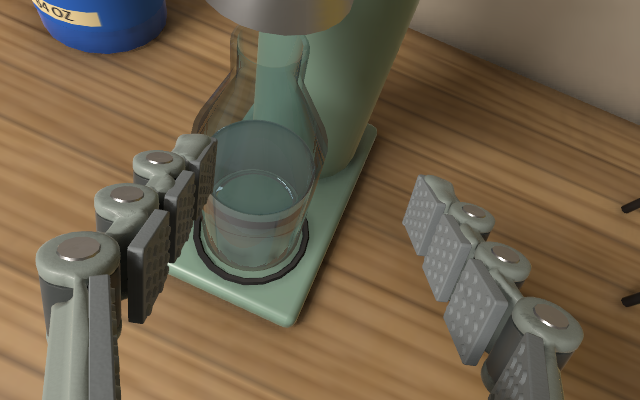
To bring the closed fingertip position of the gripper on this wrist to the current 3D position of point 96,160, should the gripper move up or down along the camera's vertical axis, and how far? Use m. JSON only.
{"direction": "up", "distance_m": 0.037}

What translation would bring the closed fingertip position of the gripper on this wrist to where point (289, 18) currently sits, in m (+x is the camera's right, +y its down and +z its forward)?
(-0.009, -0.064, -0.002)

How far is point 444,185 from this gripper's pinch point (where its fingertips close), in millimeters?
47

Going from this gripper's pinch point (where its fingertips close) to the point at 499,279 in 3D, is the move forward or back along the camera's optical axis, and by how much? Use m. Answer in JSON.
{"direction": "back", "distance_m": 0.041}

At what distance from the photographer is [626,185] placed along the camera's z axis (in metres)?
0.496

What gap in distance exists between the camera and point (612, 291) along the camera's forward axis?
16.50 inches

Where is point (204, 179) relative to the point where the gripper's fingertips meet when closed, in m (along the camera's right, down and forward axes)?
(-0.037, -0.007, -0.008)

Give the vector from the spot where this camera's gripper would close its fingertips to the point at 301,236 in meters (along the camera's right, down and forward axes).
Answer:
(-0.014, 0.031, 0.216)

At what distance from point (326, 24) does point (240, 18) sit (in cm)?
3.1

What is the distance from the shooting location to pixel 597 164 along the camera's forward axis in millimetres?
504

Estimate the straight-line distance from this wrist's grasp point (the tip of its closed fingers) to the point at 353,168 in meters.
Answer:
0.266

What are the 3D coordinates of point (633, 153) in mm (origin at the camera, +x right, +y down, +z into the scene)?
(390, -58, 525)

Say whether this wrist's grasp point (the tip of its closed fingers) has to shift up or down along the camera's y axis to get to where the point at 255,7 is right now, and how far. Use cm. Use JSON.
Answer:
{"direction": "up", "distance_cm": 6.7}

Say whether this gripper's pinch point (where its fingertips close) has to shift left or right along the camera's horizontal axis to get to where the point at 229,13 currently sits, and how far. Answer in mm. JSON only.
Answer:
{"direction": "left", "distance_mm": 30}

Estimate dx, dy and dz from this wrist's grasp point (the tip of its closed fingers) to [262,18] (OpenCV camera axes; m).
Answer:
(-0.018, -0.063, -0.002)

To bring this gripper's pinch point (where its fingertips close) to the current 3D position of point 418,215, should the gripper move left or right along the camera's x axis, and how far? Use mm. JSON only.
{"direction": "right", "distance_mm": 38}

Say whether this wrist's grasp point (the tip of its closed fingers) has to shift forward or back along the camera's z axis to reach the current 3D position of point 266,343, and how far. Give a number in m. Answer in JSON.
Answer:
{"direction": "forward", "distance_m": 0.186}

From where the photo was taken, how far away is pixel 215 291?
1.093ft
